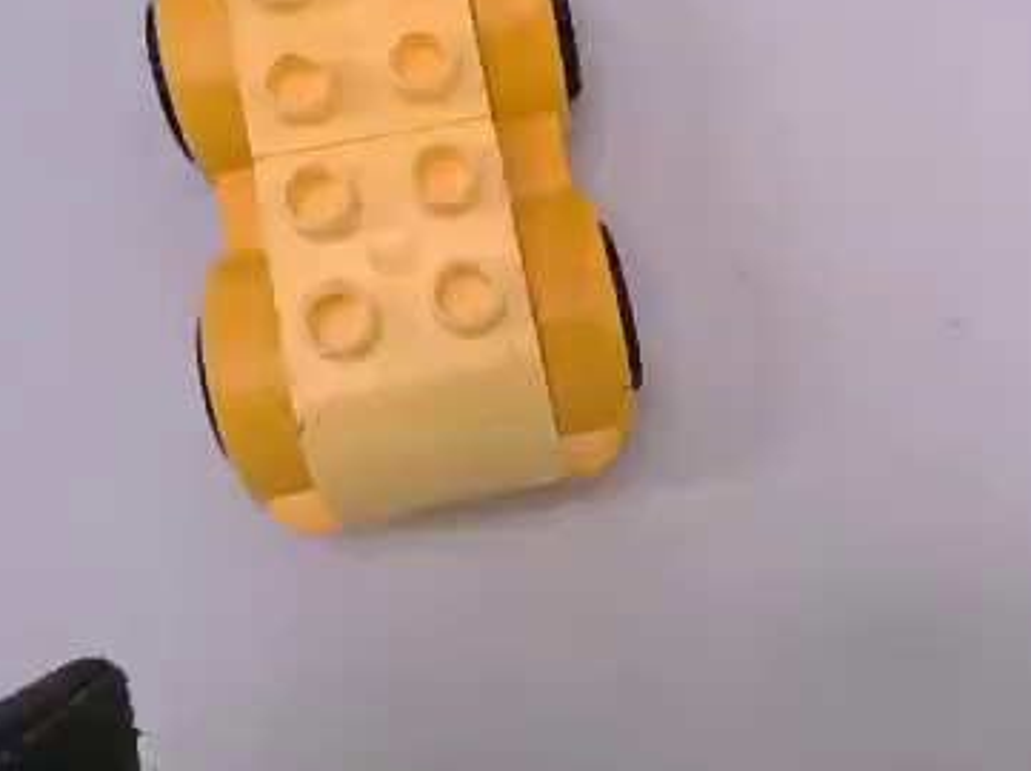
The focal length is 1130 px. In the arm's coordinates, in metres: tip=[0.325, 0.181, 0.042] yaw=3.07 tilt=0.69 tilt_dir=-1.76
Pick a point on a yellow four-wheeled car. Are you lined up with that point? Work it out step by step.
Yellow four-wheeled car: pixel (398, 181)
Where the gripper would land, going straight down: (626, 652)
Error right in the picture ≈ -0.032 m
Error up in the picture ≈ 0.062 m
Picture right, in the arm's axes = (cos(yaw), sin(yaw)) = (cos(3.07), sin(3.07)) = (-0.997, 0.072)
Picture up, in the arm's axes = (-sin(yaw), cos(yaw)) = (-0.072, -0.997)
Move = error right × picture right + error up × picture up = -0.032 × (-0.997, 0.072) + 0.062 × (-0.072, -0.997) = (0.027, -0.064) m
Target = tip + move = (0.325, 0.181) + (0.027, -0.064) = (0.352, 0.117) m
Distance to move = √(0.027² + (-0.064)²) = 0.069 m
Lined up (within 0.02 m)? 0.069 ≥ 0.02, so no
